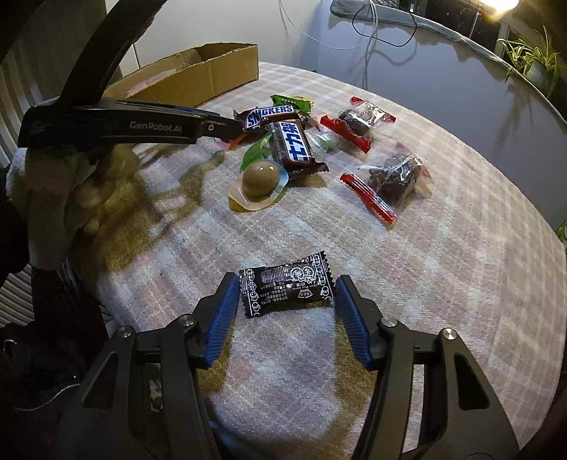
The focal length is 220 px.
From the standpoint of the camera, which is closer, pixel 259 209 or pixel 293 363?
pixel 293 363

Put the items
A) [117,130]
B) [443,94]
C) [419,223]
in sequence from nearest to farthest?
[117,130] < [419,223] < [443,94]

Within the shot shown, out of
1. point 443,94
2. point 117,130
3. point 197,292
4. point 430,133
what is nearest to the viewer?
point 117,130

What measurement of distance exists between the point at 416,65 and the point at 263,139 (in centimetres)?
63.8

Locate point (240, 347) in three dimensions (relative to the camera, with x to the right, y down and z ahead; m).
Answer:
(-0.024, 0.067, 0.102)

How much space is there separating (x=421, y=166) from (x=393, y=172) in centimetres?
3.7

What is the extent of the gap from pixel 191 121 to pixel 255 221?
0.078 meters

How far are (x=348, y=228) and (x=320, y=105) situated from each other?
0.601 ft

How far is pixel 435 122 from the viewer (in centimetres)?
51.9

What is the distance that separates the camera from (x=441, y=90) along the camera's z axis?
43.4 centimetres

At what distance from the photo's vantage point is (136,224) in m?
0.143

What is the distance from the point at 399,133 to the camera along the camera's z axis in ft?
0.721

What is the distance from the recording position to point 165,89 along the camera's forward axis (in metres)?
0.191

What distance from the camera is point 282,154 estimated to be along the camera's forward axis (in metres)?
0.165

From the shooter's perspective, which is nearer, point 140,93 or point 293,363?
point 293,363

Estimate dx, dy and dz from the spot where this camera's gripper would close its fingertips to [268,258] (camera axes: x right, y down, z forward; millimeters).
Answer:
(-11, -15, 3)

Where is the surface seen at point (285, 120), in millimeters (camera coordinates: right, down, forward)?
(0, -96, 188)

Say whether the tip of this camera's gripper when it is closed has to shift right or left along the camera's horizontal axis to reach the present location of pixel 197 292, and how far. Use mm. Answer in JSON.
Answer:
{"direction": "left", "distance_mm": 53}

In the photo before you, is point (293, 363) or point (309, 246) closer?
point (293, 363)

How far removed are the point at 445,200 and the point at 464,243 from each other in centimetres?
4.7

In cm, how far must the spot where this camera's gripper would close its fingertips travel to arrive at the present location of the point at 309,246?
2.7

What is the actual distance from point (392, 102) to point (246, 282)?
32.8 centimetres

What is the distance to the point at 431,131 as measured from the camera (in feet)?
0.763

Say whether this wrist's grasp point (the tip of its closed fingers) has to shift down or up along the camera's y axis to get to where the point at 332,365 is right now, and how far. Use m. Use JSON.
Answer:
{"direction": "down", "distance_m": 0.039}

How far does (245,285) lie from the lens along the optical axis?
0.118 meters

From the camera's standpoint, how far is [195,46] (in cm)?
32.7

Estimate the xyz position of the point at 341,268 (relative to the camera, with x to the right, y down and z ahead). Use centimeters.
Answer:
(3.4, 2.7, 12.8)
